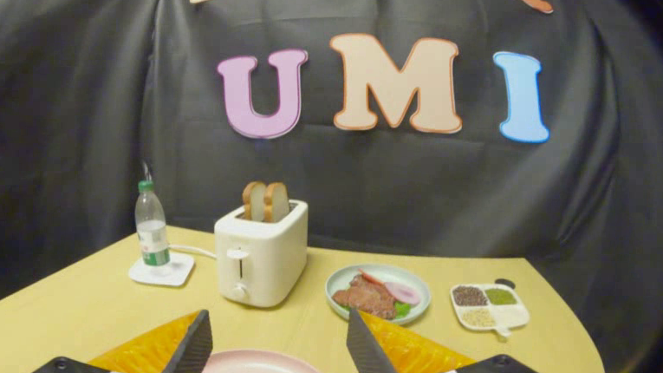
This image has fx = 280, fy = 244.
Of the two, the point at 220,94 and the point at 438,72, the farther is the point at 220,94.
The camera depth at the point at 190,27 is 75 cm.
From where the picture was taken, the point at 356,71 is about 70 cm away.
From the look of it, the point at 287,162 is 79 cm from the camera.
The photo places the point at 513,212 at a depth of 66 cm.
